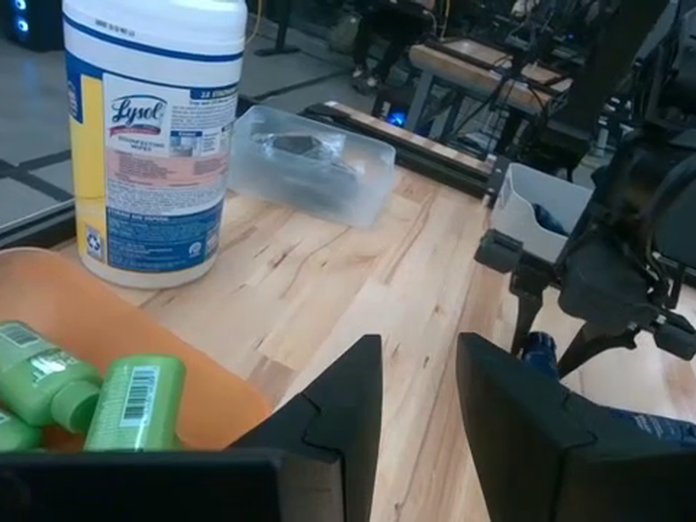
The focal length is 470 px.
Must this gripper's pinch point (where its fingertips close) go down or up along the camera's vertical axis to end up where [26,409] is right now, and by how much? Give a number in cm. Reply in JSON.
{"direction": "down", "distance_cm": 5.4}

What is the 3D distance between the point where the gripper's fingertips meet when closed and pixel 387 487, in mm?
215

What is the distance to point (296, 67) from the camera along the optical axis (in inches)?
185.34

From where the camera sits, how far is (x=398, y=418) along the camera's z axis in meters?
0.33

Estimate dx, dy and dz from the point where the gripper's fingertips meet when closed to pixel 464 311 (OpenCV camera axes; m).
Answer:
(0.099, 0.030, 0.355)

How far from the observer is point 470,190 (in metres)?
0.72

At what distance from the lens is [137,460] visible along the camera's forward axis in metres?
0.04

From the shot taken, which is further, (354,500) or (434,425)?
(434,425)

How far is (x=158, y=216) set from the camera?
34.2 cm

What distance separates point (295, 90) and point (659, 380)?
398.7 centimetres

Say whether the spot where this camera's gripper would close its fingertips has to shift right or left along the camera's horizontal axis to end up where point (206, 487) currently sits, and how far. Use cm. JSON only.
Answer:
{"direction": "left", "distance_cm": 2.9}

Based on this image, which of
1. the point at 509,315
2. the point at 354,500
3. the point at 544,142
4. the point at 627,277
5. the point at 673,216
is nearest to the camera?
the point at 354,500

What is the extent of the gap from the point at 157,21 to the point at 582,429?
0.30 meters

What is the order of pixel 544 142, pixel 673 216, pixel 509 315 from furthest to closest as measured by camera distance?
pixel 544 142
pixel 509 315
pixel 673 216

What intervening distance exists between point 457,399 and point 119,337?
241 millimetres

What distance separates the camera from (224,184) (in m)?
0.37

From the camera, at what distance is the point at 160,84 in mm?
289

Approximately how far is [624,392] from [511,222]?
0.22 m

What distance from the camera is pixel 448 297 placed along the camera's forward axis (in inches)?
18.73

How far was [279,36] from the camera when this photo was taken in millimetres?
5281

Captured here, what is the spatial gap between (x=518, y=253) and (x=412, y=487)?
195mm

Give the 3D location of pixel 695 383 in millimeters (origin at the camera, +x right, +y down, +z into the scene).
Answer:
(360, 127, 456)

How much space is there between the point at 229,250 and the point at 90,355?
185mm

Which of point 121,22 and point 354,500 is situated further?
point 121,22

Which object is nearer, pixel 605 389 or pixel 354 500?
pixel 354 500

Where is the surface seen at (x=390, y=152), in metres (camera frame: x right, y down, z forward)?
(0.055, -0.135, 0.588)

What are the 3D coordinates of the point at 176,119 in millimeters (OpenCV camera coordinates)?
(-108, -89, 305)
